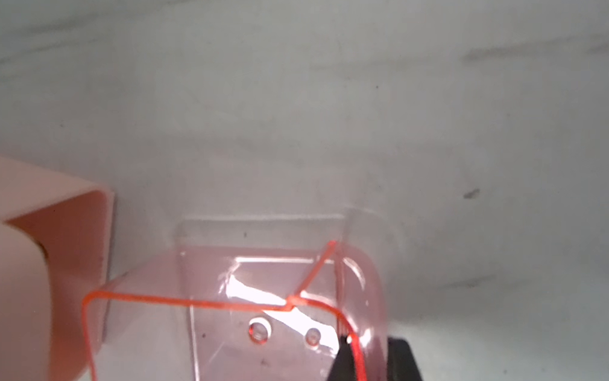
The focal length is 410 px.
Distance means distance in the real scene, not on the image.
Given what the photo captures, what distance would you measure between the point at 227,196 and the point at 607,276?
0.097 metres

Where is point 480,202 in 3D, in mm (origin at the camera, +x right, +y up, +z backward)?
(43, -3, -94)

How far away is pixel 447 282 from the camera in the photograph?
10.2 cm

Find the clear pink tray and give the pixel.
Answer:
(242, 336)

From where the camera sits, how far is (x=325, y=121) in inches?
3.93

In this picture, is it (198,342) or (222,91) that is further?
(198,342)

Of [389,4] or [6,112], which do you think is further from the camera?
[6,112]

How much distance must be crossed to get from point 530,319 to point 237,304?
0.250 feet

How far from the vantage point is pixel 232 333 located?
0.406 feet

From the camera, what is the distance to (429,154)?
95 mm

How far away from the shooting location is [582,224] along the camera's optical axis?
89mm

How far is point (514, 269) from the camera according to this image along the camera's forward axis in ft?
0.316

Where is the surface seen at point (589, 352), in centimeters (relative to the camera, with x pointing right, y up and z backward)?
(7.1, -3.8, -9.6)

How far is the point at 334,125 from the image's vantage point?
9.9cm

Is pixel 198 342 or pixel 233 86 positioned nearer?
pixel 233 86

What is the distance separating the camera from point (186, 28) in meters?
0.104

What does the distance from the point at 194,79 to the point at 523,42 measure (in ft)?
0.264
